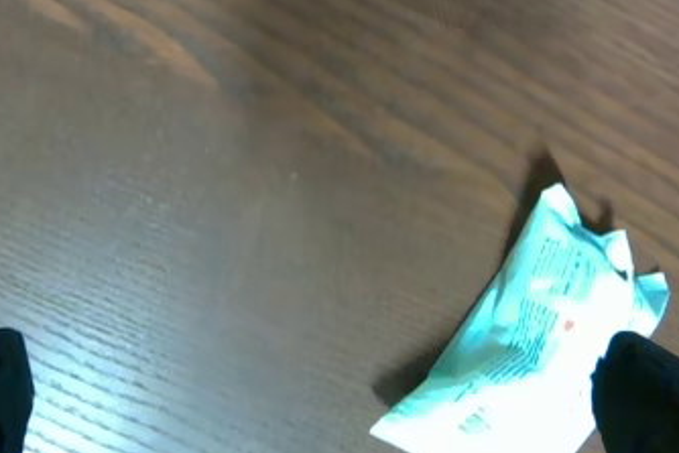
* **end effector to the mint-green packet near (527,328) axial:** 13.7cm
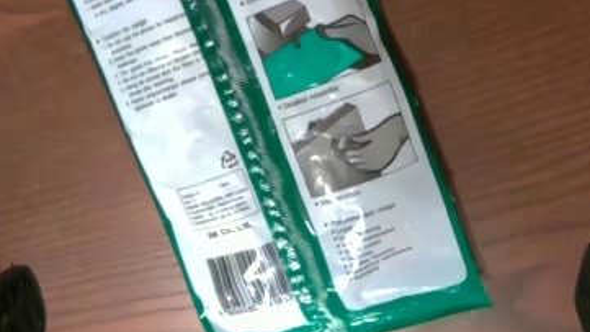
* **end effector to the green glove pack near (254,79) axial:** 14.6cm
